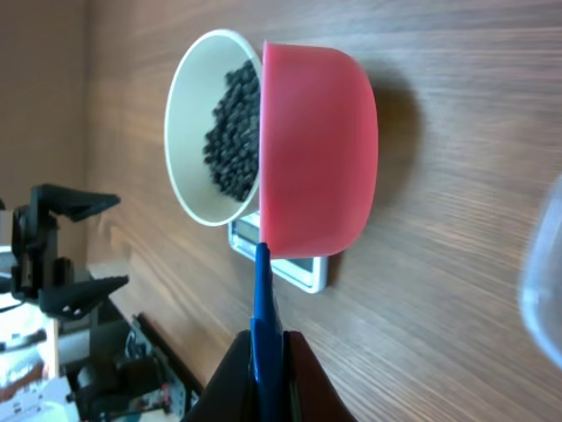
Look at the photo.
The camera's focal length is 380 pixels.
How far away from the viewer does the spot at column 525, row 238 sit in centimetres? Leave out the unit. 24.9
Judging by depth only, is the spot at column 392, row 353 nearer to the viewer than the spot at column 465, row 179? No
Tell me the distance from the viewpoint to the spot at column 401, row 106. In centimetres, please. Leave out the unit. 30.7
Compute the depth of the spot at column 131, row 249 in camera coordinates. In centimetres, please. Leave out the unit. 77.8
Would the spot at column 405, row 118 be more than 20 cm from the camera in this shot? Yes
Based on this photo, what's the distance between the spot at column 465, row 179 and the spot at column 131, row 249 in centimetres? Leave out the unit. 67.8
